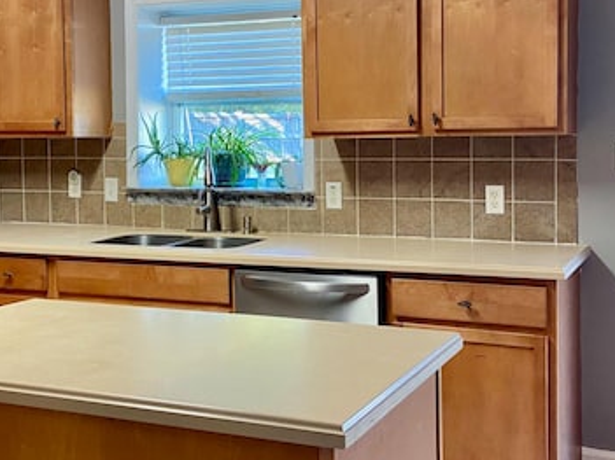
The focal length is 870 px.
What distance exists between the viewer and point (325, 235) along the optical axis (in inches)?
149

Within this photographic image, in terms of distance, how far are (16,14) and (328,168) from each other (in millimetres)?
1608

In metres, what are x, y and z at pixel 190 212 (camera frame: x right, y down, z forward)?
(-0.55, -0.08, 4.10)

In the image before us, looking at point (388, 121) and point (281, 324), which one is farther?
point (388, 121)

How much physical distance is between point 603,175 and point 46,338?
2215mm

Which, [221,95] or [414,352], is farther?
[221,95]

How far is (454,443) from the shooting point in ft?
9.99

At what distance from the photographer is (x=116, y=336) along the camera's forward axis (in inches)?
77.0

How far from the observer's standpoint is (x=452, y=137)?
138 inches

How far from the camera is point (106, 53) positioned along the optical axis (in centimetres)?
414

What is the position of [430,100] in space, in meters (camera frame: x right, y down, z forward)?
(0.45, -0.48, 3.18)

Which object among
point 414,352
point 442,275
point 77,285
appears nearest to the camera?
point 414,352

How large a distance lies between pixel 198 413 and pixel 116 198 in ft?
9.65

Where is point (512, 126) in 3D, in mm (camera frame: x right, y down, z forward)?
(733, -370, 3068)

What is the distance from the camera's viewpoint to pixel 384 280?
307cm

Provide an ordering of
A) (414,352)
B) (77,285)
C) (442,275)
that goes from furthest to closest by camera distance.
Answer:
1. (77,285)
2. (442,275)
3. (414,352)

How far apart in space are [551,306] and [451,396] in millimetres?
481

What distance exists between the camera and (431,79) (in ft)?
10.4

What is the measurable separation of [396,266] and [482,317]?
0.34m

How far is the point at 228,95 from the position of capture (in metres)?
4.13

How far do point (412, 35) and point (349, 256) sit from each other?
33.5 inches

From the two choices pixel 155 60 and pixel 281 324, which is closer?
pixel 281 324

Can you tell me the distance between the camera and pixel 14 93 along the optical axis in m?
4.01
